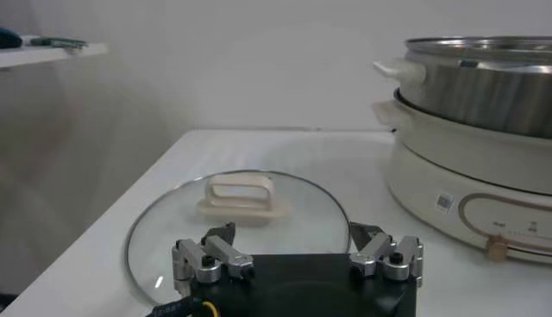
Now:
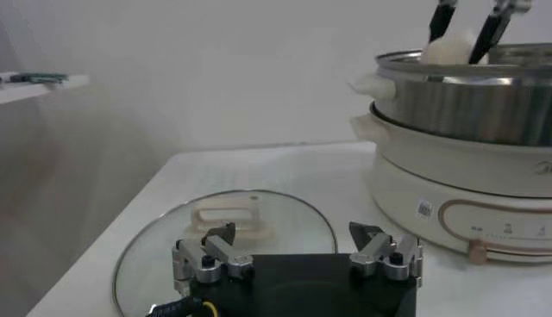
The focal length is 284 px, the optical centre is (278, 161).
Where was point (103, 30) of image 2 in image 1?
out of view
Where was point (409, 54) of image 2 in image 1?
[441, 42]
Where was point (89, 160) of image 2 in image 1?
[104, 131]
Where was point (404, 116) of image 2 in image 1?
[432, 103]
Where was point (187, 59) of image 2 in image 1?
[207, 34]
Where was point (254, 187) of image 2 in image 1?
[269, 168]
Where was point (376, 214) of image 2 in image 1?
[391, 203]
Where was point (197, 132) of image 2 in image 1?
[213, 109]
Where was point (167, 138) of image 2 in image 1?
[182, 113]
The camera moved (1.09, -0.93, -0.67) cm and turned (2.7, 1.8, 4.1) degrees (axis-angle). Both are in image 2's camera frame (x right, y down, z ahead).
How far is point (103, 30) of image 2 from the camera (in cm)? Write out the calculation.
Same point in image 1: out of view, so can't triangulate
Estimated depth ~ 60.6 cm
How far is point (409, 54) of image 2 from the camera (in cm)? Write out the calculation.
Same point in image 1: (441, 42)
Lens distortion: small
Corrected for the turn = (441, 42) rotated by (-2.7, -1.8, -4.1) degrees = (418, 49)
Parallax in x = 418 - 409 = 9 px, too small to triangulate
Estimated depth ~ 46.1 cm
